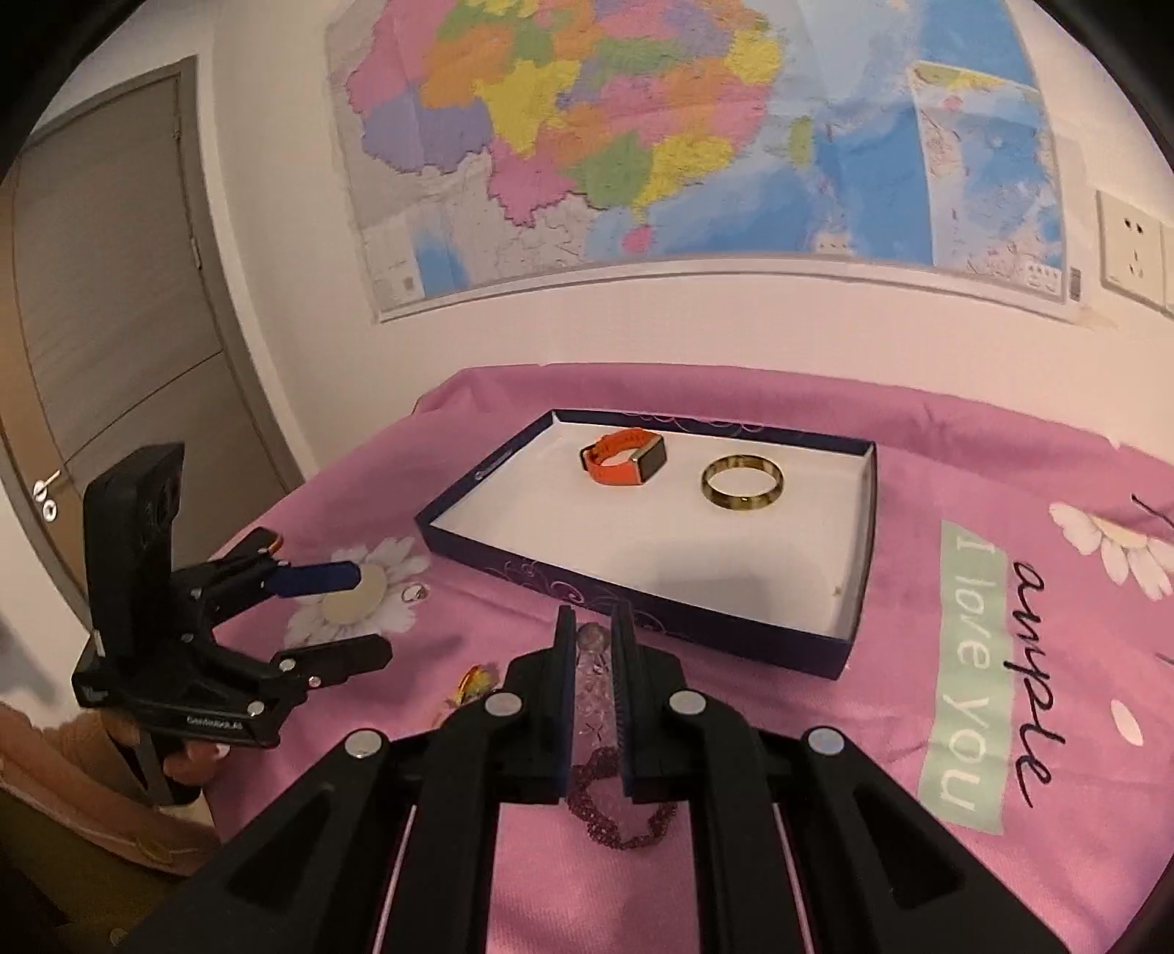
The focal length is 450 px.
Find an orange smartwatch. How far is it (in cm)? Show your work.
Pixel: (633, 472)
Edges: (587, 472), (664, 446)
Size in pixels = √((664 − 587)² + (472 − 446)²) = 81 px
True size ≈ 6.4 cm
Depth = focal length × true size ÷ size in pixels = 450 × 6.4 ÷ 81 = 35.6 cm
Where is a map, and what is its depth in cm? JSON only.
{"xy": [511, 137], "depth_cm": 36.6}
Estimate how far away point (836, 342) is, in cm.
34.0
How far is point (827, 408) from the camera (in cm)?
35.6
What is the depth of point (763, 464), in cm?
32.8
